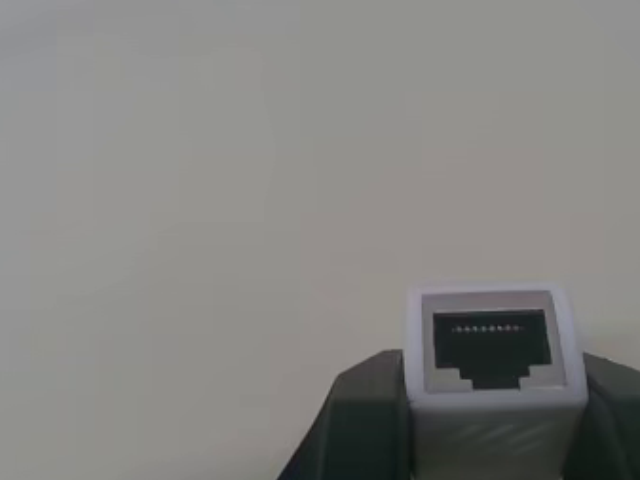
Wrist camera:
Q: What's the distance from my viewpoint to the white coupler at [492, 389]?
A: 79 mm
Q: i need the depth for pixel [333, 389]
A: 82 mm
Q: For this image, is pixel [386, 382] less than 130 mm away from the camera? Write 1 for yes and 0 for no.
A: 1
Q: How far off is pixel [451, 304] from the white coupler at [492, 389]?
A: 12 mm
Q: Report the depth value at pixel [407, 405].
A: 80 mm
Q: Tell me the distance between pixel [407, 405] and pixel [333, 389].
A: 8 mm
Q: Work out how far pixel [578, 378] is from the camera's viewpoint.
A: 78 mm
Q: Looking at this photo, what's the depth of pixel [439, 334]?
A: 84 mm
